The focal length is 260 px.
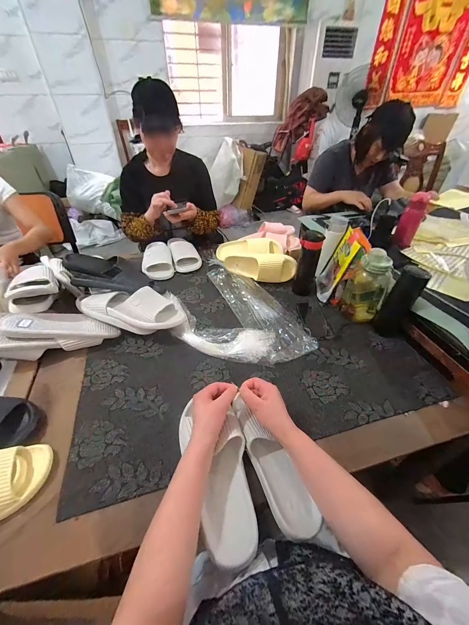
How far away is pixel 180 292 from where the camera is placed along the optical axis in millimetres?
890

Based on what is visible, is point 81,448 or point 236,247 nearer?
point 81,448

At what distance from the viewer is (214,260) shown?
1049 mm

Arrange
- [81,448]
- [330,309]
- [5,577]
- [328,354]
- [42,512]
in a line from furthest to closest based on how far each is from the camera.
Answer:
[330,309], [328,354], [81,448], [42,512], [5,577]

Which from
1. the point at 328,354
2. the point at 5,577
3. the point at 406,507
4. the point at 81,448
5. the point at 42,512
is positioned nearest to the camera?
the point at 5,577

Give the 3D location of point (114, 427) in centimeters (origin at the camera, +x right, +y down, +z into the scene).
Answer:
(-24.8, 23.8, 52.9)

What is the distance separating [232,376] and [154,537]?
1.125 feet

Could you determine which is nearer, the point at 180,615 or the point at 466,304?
the point at 180,615

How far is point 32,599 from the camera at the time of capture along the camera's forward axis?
69.6cm

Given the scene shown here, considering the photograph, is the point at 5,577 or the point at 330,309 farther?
the point at 330,309

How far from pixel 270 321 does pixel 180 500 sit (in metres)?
0.51

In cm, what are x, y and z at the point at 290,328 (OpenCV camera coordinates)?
(16.3, 4.8, 75.2)

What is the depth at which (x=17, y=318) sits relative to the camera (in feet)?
2.04

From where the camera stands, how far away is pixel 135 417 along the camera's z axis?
0.55 metres

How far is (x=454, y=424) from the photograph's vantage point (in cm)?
55.1

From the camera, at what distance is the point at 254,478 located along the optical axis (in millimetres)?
460

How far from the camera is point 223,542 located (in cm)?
38.8

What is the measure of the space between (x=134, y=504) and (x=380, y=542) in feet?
1.22

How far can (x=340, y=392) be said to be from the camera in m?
0.60

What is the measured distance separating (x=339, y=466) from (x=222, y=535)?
21.0 centimetres

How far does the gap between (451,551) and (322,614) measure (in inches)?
39.91

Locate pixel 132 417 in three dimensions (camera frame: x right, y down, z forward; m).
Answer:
(-0.217, 0.223, 0.547)

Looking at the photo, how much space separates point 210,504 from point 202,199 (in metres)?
1.21
